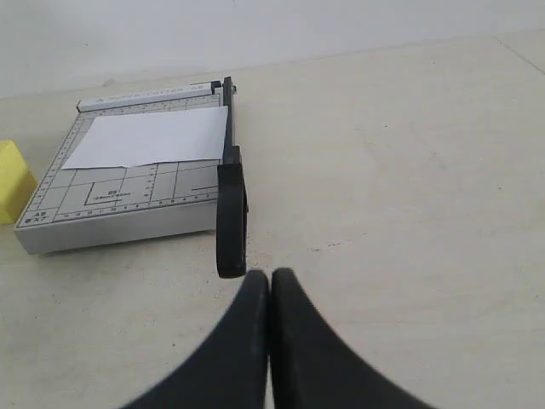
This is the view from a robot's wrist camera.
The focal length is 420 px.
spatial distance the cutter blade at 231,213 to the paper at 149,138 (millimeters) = 202
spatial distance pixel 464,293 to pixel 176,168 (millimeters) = 265
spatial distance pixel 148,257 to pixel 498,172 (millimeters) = 330
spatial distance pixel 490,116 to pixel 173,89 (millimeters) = 370
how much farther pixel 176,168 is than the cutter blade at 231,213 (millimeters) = 112
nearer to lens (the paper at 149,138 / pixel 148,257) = pixel 148,257
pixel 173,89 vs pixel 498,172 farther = pixel 173,89
